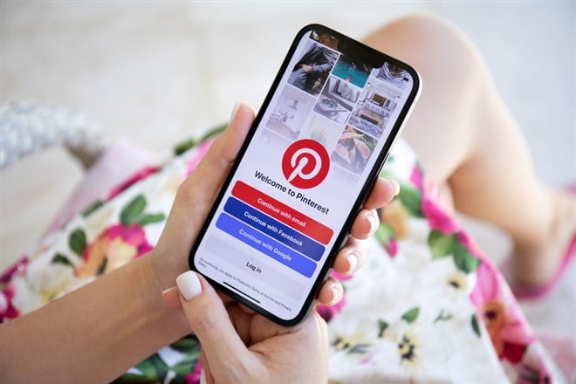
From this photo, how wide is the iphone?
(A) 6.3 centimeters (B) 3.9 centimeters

(A)

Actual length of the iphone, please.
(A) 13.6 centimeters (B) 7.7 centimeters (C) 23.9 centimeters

(A)

